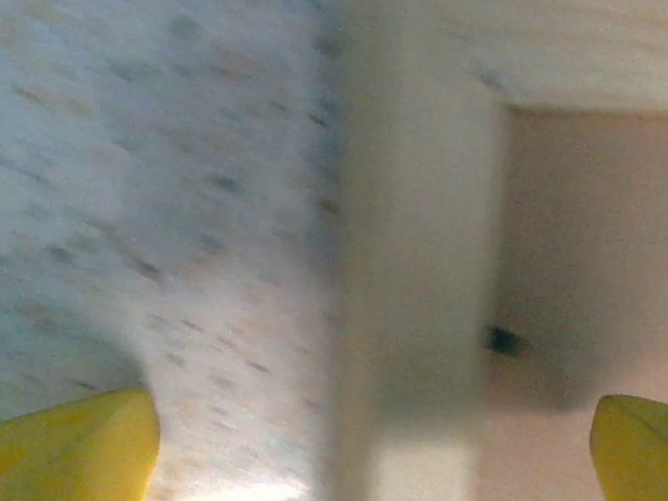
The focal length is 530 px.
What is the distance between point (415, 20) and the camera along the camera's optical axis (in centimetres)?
7.0

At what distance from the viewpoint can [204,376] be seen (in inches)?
3.92

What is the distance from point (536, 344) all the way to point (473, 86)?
6.5 centimetres

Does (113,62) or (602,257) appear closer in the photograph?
(113,62)

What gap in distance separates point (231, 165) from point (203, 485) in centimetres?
6.3

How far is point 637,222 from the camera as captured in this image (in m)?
0.113

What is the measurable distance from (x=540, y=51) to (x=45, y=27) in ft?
0.245

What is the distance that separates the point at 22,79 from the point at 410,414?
0.078 meters

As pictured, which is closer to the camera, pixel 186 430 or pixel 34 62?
pixel 34 62

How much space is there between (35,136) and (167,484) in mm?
67

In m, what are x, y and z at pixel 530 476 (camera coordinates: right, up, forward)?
(0.047, -0.054, 0.123)

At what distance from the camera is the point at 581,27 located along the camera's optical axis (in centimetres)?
7.7

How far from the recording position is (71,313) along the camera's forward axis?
91 millimetres

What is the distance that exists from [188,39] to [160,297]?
4.4cm

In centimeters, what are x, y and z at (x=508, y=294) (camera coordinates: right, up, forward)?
(3.7, -0.9, 10.8)

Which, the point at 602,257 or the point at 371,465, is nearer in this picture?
the point at 371,465

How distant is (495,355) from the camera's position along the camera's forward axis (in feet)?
0.361

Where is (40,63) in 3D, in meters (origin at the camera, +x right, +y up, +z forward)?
(-0.045, 0.028, 0.081)

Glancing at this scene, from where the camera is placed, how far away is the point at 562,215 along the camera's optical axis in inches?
4.23

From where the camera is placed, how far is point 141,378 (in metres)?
0.097

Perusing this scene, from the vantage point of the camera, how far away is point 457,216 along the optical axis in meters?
0.076
